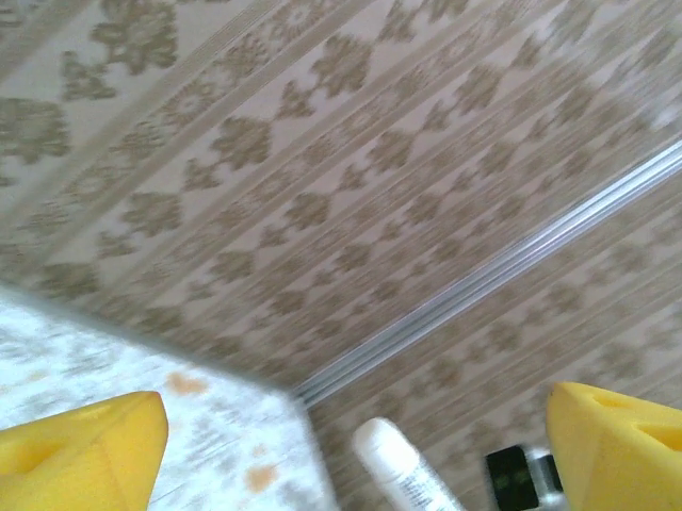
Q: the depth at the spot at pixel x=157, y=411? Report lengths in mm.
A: That's 92 mm.
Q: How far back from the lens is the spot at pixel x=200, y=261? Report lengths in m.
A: About 0.561 m from the camera.
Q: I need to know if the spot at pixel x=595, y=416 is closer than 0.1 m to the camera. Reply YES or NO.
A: YES.
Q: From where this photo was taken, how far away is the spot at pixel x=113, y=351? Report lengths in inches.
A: It's roughly 20.5 in from the lens.
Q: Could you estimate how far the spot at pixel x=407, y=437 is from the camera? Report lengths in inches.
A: Around 31.7 in.
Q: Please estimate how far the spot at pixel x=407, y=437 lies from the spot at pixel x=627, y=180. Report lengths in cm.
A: I get 66.6 cm.
